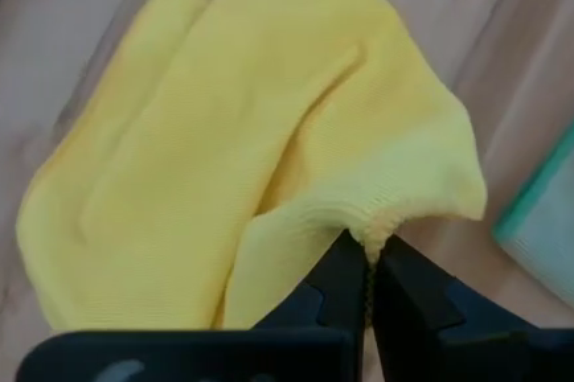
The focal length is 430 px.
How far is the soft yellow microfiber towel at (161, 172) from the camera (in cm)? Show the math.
True size ≈ 26.9 cm
Edges: (17, 240), (420, 51)
Apparent size = sqrt((420 - 17)^2 + (240 - 51)^2) = 445 px
Depth = focal length * true size / apparent size = 430 * 26.9 / 445 = 26.0 cm
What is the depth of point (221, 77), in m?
0.262
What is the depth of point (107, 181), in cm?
26.1
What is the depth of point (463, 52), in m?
0.262
